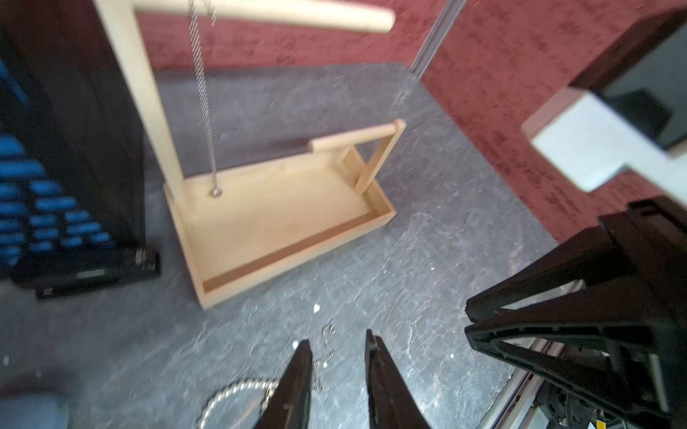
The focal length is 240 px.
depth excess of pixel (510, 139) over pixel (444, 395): 33 centimeters
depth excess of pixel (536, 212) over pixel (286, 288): 33 centimeters
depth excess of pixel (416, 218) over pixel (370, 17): 23 centimeters
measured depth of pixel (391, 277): 39 centimeters
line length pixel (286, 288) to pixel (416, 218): 28 centimeters
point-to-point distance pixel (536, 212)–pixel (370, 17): 68 centimeters
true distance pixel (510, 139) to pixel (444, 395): 62 centimeters
